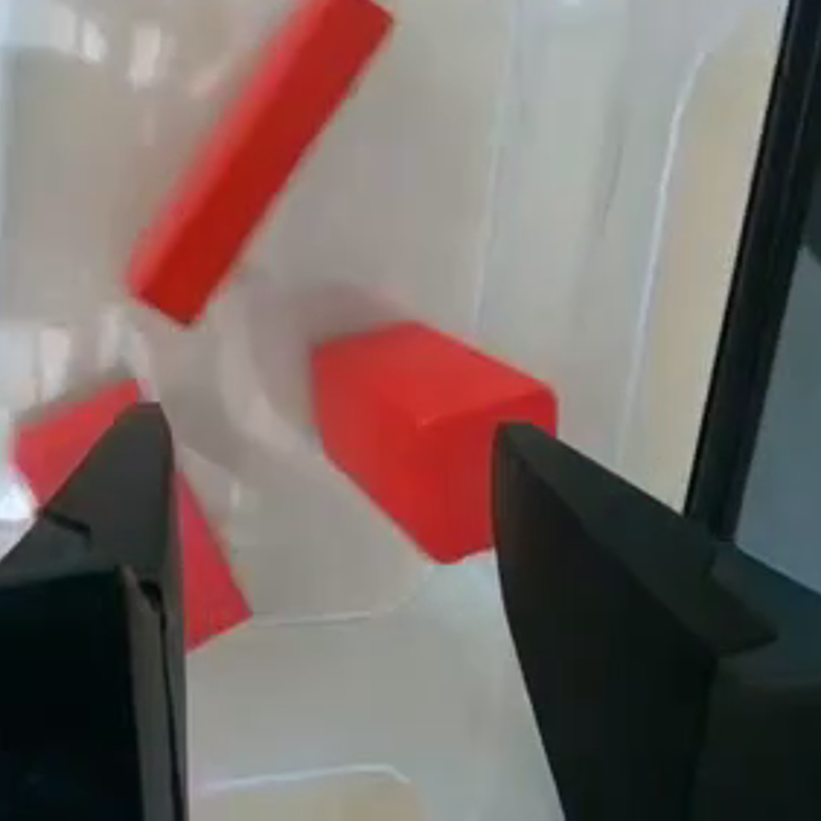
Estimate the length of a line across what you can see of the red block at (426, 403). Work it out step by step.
Actual span ≈ 3.8 cm
Edge pixels: (374, 499), (458, 346)
Span in pixels = √((458 − 374)² + (499 − 346)²) = 175 px
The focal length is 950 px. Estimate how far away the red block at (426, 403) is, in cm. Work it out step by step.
Distance = focal length × actual span / span in pixels = 950 × 3.8 / 175 = 20.6 cm
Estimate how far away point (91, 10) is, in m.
0.203
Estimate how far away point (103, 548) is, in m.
0.069
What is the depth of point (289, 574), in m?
0.246
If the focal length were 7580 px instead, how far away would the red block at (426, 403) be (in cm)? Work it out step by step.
Distance = focal length × actual span / span in pixels = 7580 × 3.8 / 175 = 164.6 cm
